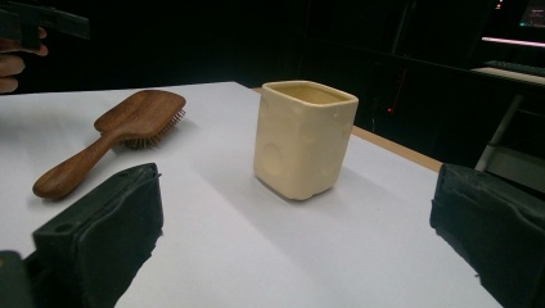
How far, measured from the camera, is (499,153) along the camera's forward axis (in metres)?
1.402

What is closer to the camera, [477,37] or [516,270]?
[516,270]

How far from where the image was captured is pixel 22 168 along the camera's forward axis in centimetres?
29.6

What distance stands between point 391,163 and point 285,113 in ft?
0.755

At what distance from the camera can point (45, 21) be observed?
1.065 ft

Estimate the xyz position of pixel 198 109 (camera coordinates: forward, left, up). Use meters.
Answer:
(0.522, 0.137, 0.082)

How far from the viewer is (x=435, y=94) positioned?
148.6 centimetres

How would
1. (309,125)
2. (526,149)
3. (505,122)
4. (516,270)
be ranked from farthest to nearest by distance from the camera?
(526,149) > (505,122) > (309,125) > (516,270)

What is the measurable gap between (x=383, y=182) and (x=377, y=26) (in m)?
1.296

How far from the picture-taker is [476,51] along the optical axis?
135.6cm

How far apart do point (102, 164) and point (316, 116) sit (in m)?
0.251

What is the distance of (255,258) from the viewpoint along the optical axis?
0.741 ft

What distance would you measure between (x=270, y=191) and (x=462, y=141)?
1654 mm

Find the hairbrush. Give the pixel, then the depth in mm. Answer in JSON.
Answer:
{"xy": [116, 137], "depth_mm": 322}

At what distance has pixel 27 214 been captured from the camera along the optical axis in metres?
0.239

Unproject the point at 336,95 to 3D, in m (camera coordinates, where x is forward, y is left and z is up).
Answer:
(0.307, -0.070, 0.064)

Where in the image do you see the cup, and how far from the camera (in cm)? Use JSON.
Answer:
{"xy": [302, 137], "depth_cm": 25.9}

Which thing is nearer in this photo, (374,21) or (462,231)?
(462,231)

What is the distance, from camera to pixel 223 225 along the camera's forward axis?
10.07 inches
